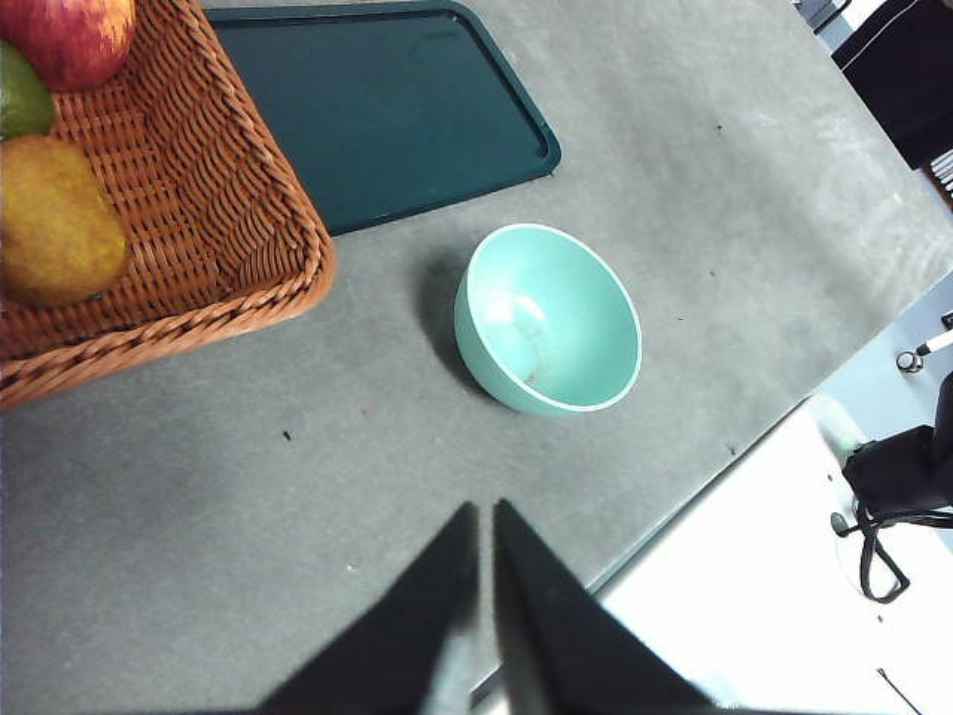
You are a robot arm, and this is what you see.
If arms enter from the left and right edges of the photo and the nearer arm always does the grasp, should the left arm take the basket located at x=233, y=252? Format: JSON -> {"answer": "yes"}
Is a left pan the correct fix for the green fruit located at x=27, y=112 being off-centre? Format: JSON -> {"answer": "yes"}
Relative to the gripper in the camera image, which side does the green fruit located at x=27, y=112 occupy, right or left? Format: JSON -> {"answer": "left"}
